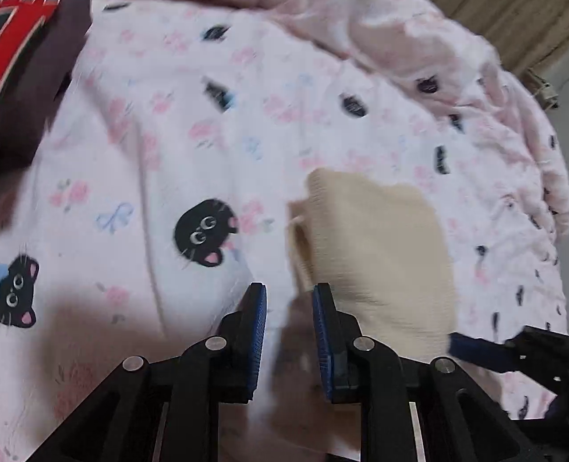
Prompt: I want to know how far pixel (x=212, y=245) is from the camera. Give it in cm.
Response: It's 11.0 centimetres away.

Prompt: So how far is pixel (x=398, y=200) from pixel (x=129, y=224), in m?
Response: ~0.158 metres

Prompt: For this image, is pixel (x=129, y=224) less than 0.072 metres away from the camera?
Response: no

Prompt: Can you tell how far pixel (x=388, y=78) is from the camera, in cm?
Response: 27.3 centimetres from the camera.

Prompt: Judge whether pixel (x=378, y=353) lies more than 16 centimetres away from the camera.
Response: no

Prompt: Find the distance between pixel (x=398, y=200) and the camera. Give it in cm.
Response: About 16.8 centimetres from the camera.

